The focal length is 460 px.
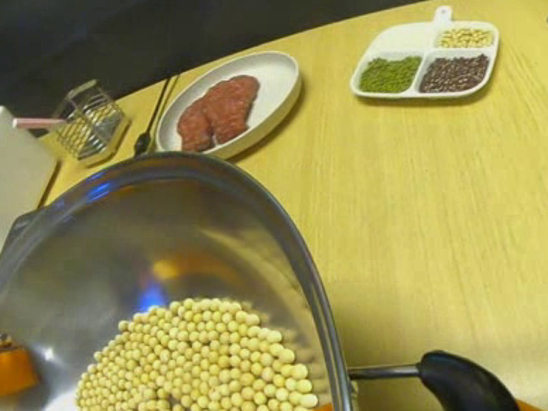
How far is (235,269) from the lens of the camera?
0.221m

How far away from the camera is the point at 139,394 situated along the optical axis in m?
0.224

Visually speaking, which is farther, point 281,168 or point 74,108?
point 74,108

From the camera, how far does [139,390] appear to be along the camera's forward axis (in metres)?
0.226

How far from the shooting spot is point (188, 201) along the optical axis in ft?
0.726

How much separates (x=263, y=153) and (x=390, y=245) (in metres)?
0.219

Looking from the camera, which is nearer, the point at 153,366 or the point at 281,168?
the point at 153,366

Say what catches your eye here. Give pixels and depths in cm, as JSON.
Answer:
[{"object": "pot", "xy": [130, 260], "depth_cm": 25.9}]

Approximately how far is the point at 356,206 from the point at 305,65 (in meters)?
0.316

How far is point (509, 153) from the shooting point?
0.351 m

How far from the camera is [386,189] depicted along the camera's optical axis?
15.34 inches

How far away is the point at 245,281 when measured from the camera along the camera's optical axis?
8.64 inches

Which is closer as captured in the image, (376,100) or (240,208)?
(240,208)

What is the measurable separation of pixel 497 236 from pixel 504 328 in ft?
0.276

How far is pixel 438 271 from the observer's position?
0.312 m

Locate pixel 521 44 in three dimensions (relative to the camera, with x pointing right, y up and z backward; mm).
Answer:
(278, 224, -446)

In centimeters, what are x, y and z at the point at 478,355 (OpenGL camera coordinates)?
(12.6, -11.2, -25.6)

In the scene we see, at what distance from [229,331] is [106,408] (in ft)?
0.336
